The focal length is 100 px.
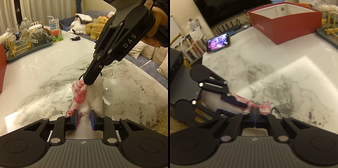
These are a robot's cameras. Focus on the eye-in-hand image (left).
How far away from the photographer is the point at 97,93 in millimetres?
161

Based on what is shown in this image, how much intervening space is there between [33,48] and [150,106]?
1.602ft

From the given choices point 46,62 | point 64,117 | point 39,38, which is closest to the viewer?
point 64,117

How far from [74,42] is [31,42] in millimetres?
219

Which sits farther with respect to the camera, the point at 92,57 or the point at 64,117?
the point at 92,57

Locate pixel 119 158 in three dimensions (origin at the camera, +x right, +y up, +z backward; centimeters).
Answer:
(2.1, -4.3, -4.1)

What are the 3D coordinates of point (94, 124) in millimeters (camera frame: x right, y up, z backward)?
(11, -43, -96)

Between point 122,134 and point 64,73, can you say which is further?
point 64,73

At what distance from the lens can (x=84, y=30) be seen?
1608 mm

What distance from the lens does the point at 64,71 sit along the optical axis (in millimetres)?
274

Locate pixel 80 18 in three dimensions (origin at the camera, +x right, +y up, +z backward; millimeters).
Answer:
(-75, 1254, -1551)

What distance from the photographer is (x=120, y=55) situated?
10.3 cm

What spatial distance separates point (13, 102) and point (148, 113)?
32.6 centimetres

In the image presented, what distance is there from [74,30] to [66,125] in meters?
1.90

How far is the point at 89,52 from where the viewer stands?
0.36 metres

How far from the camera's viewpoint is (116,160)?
0.04 meters

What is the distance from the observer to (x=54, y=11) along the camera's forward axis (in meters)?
1.71

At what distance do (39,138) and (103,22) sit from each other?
1.70 metres

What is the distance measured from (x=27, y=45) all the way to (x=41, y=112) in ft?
1.32

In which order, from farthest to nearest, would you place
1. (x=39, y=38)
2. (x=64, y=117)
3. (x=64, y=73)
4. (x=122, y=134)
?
(x=39, y=38)
(x=64, y=73)
(x=64, y=117)
(x=122, y=134)

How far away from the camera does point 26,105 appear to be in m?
0.19

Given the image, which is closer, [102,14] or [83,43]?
[83,43]

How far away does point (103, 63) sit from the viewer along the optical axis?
0.12 metres
